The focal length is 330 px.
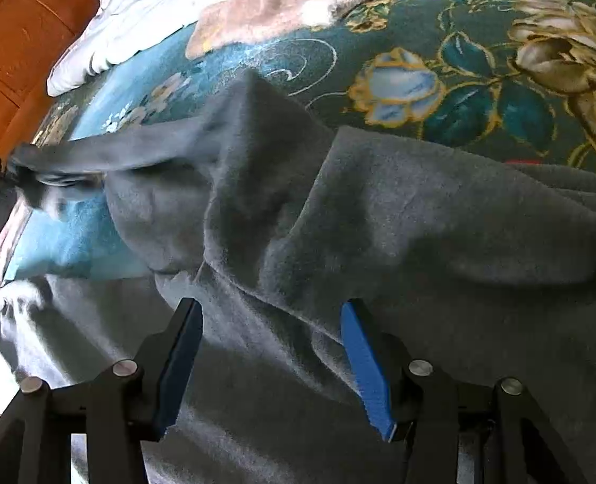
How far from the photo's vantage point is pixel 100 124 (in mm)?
487

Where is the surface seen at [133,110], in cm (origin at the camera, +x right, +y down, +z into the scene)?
(-25.2, -20.2, 42.7)

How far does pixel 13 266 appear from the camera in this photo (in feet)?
1.49

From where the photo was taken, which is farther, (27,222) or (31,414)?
(27,222)

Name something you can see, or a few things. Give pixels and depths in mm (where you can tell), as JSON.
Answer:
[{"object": "teal floral blanket", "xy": [511, 70], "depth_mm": 159}, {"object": "grey fleece garment", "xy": [376, 239]}]

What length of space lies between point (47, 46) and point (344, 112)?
1.29 m

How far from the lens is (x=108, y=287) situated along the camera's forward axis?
0.24 meters

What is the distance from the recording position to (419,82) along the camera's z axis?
193 millimetres

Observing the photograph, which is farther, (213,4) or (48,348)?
(213,4)

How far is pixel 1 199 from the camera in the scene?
446 mm

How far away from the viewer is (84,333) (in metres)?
0.23

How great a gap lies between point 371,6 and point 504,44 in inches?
5.85

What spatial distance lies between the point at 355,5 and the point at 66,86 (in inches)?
37.55

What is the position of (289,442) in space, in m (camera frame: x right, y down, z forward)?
(-0.002, 0.087, 0.122)

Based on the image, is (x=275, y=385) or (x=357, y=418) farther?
(x=275, y=385)

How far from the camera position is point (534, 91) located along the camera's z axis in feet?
0.48

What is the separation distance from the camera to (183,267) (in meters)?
0.21

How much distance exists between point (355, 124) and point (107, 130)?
17.69 inches
